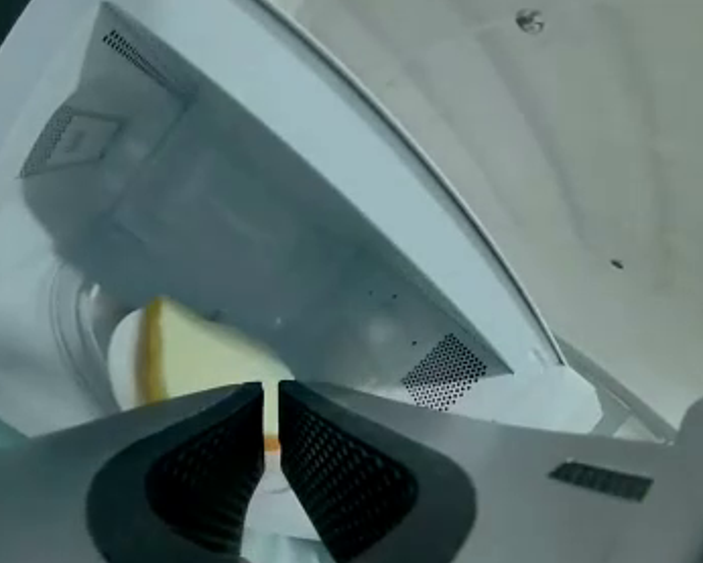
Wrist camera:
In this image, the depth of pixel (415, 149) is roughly 10.6 cm.
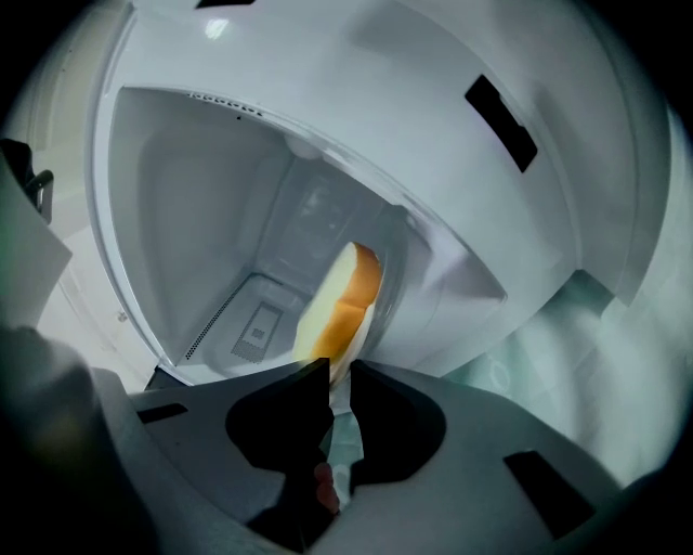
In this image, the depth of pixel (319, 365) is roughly 8.9 cm.
